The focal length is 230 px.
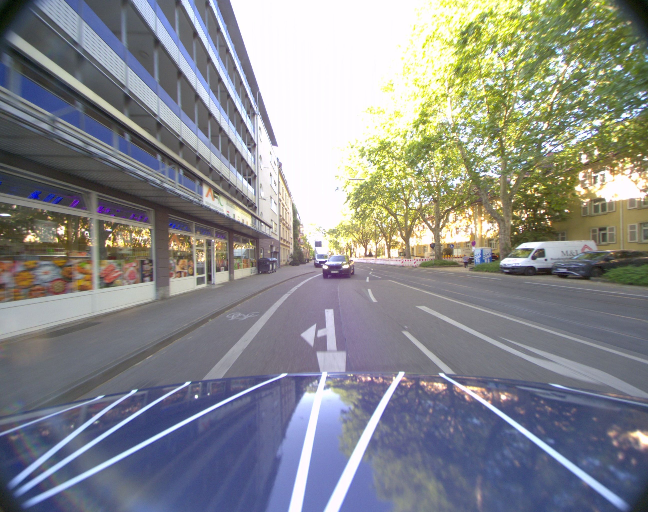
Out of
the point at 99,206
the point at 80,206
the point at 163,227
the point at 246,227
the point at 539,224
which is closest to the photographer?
the point at 99,206

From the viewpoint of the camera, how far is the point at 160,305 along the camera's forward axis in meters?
7.44

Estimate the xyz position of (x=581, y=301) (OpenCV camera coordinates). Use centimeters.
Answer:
(868, 147, 772)

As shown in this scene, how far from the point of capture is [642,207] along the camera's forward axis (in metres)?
19.5

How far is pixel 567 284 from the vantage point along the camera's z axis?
41.3 ft

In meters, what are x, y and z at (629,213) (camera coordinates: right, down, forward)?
(26.95, -3.96, 20.13)

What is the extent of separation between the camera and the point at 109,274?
19.2ft

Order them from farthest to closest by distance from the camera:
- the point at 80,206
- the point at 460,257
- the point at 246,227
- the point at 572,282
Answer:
the point at 460,257 > the point at 572,282 > the point at 246,227 > the point at 80,206

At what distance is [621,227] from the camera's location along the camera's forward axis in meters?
20.7

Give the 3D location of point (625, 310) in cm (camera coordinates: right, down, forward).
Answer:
(861, 149, 652)

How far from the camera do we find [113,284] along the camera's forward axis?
593cm

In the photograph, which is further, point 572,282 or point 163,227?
point 572,282

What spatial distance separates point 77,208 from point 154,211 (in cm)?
178

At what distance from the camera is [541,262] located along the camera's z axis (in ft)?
50.8

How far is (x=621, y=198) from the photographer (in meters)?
20.7

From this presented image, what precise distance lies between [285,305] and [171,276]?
14.2 ft

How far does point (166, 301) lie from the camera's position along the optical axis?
25.7ft

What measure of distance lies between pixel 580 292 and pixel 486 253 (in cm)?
1532

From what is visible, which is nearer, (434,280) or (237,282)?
(237,282)

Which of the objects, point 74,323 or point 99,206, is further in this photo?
point 99,206

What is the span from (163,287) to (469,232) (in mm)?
46601

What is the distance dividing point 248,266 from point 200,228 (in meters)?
6.93

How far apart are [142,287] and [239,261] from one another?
28.6 feet
